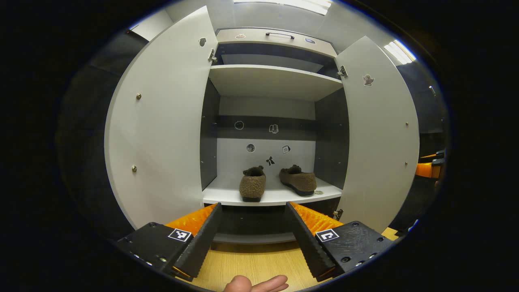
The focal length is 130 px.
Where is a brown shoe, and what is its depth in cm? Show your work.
Position in the image: (253, 181)
Edges: (240, 183), (265, 183)
Apparent size = 265 - 240 = 25 px
Real size ≈ 7.1 cm
Distance from the camera = focal length · real size / apparent size = 130 · 7.1 / 25 = 36.9 cm
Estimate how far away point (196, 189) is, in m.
0.288
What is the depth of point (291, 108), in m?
0.611
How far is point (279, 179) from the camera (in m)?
0.572
